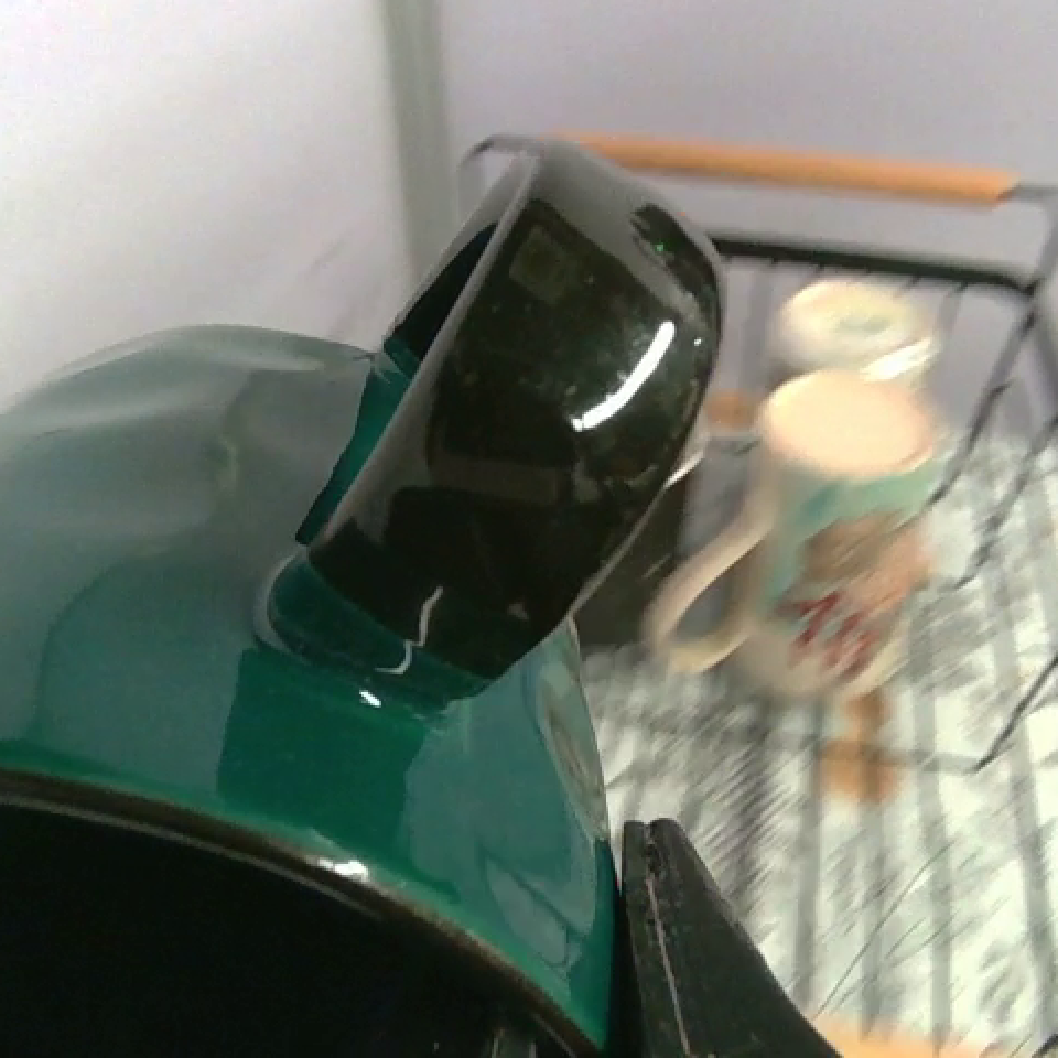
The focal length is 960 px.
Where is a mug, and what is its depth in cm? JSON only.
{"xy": [825, 541], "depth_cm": 40.3}
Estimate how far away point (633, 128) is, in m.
0.65
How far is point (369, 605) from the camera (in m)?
0.06
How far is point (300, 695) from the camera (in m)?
0.06
